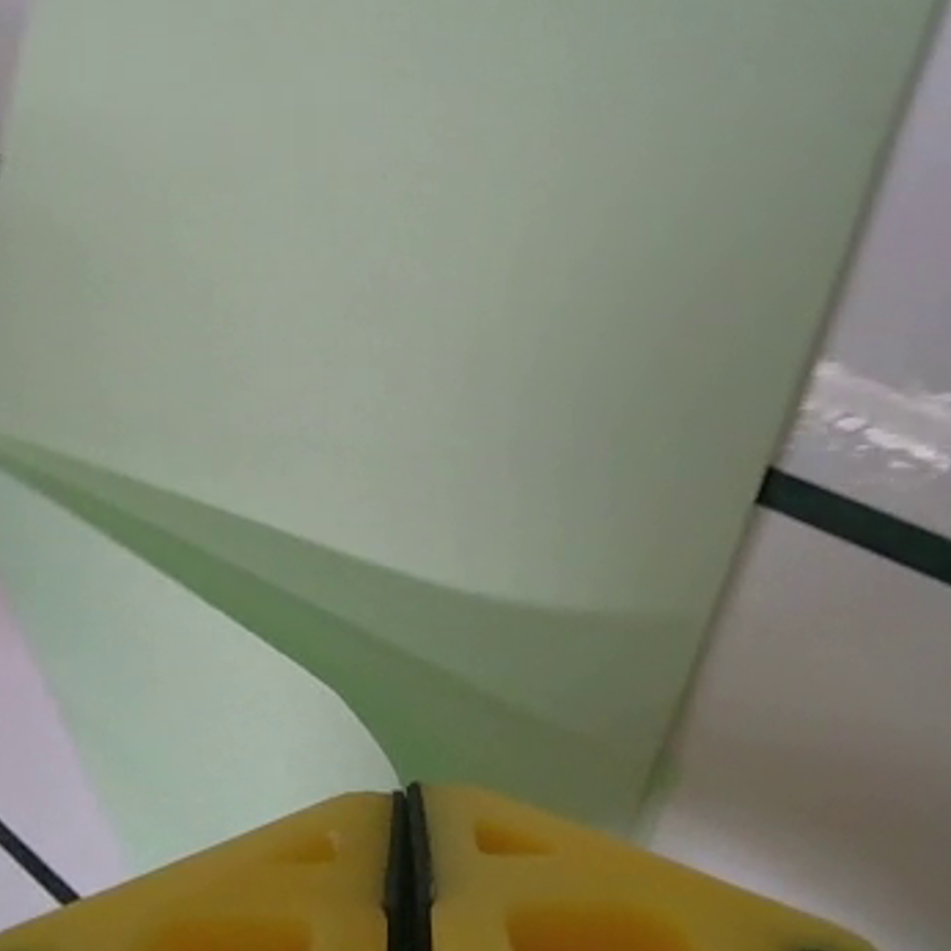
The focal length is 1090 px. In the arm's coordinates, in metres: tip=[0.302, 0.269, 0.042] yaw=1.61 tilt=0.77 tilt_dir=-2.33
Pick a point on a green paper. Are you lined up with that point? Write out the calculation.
Green paper: at (457, 105)
Spot straight below the gripper: (560, 775)
Offset right in the image ~ -0.009 m
Offset up in the image ~ 0.075 m
Image right, in the arm's axes = (cos(yaw), sin(yaw)) = (cos(1.61), sin(1.61)) = (-0.039, 0.999)
Image up, in the arm's axes = (-sin(yaw), cos(yaw)) = (-0.999, -0.039)
Move = offset right * image right + offset up * image up = -0.009 * (-0.039, 0.999) + 0.075 * (-0.999, -0.039) = (-0.075, -0.012) m
New position = tip + move = (0.302, 0.269) + (-0.075, -0.012) = (0.227, 0.257) m
Length of the move = sqrt((-0.075)**2 + (-0.012)**2) = 0.076 m
Lined up (within 0.02 m)? 0.076 >= 0.02, so no
